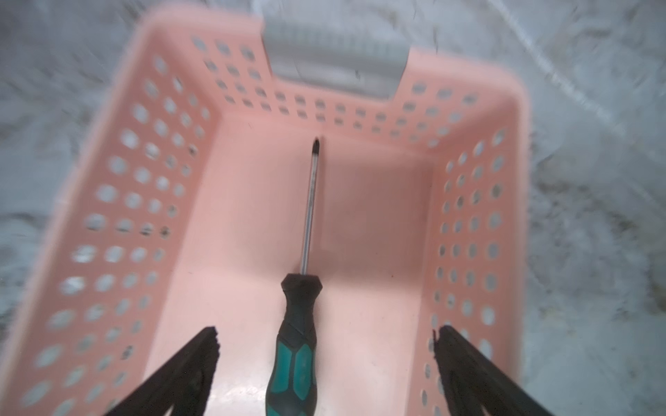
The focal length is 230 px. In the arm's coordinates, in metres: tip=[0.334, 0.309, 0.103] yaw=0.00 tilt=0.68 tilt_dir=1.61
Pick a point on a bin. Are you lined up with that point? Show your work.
Bin: pixel (118, 201)
Spot straight below the gripper: (329, 300)
Gap right in the picture ~ -0.114 m
Gap up in the picture ~ 0.059 m
Picture right, in the arm's axes = (cos(yaw), sin(yaw)) = (cos(0.00), sin(0.00)) = (1.000, 0.000)
Picture up, in the arm's axes = (-sin(yaw), cos(yaw)) = (0.000, 1.000)
Move = gap right * picture right + gap up * picture up = -0.114 * (1.000, 0.000) + 0.059 * (0.000, 1.000) = (-0.114, 0.059) m
New position = tip + move = (0.334, 0.309) + (-0.114, 0.059) = (0.220, 0.368) m
Length of the move = sqrt((-0.114)**2 + 0.059**2) = 0.128 m
Lined up (within 0.02 m)? 0.128 >= 0.02, so no
